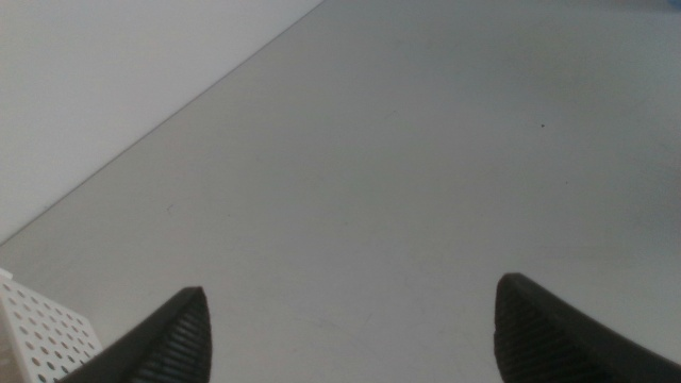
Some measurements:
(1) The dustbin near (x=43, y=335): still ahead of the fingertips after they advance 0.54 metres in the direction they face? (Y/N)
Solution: N.
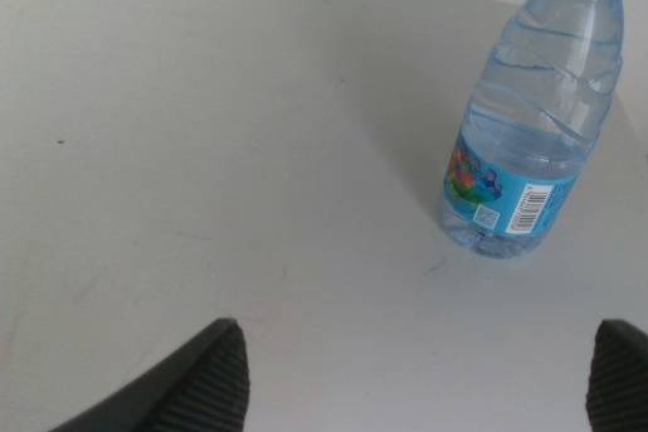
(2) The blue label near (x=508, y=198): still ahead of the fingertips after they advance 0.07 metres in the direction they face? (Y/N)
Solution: Y.
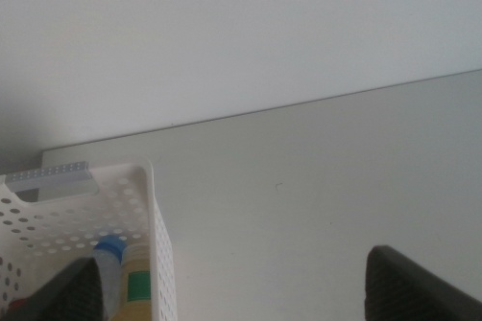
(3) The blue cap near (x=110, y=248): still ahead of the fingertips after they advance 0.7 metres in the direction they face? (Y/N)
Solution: N.
